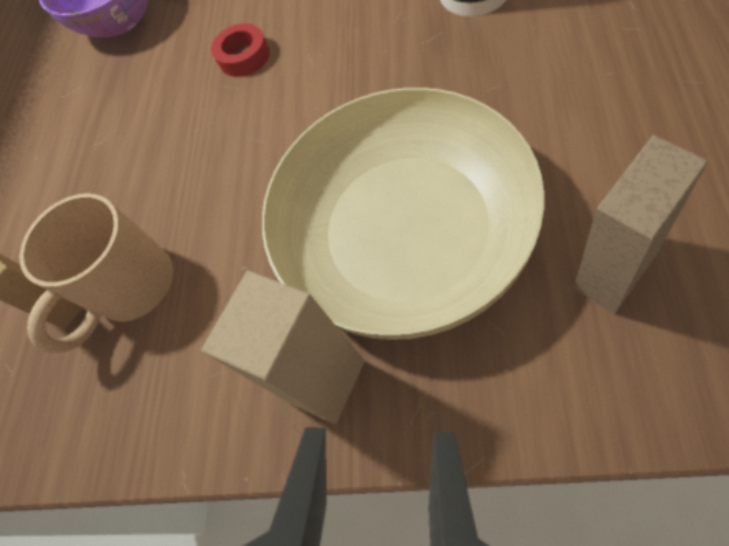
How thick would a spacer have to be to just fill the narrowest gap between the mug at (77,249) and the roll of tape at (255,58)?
18.2 cm.
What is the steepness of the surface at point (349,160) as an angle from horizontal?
30°.
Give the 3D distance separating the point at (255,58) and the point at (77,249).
23.0 cm.
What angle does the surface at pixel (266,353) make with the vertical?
90°.
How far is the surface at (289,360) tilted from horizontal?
90°.
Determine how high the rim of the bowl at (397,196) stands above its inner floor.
4.2 cm.
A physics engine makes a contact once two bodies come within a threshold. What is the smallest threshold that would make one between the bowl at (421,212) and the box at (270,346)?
0.6 cm.
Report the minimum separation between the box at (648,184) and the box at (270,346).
15.2 cm.
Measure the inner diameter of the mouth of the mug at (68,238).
6.5 cm.
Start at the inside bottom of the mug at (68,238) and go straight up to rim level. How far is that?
7.1 cm.
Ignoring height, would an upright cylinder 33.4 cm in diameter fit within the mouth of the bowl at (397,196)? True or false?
False.
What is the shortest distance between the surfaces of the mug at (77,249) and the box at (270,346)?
13.0 cm.
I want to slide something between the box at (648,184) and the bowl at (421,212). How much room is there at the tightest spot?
3.0 cm.
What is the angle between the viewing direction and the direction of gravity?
27°.
